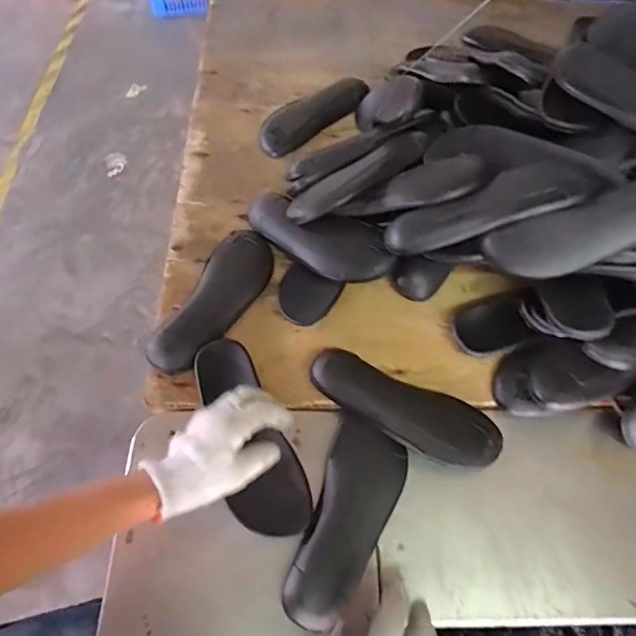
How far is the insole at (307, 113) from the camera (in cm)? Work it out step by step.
Endpoints: (261, 146), (361, 80)
True span ≈ 22.0 cm
Span in pixels = √((361 − 261)² + (146 − 80)²) = 120 px
Focal length ≈ 470 px
Distance = focal length × true span / span in pixels = 470 × 22.0 / 120 = 86.2 cm
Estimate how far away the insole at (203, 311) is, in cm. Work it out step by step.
Endpoints: (262, 236), (163, 373)
True span ≈ 23.7 cm
Span in pixels = √((262 − 163)² + (373 − 236)²) = 169 px
Distance = focal length × true span / span in pixels = 470 × 23.7 / 169 = 65.9 cm
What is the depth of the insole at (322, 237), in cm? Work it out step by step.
Endpoints: (247, 216), (392, 266)
True span ≈ 22.6 cm
Span in pixels = √((392 − 247)² + (266 − 216)²) = 153 px
Distance = focal length × true span / span in pixels = 470 × 22.6 / 153 = 69.4 cm
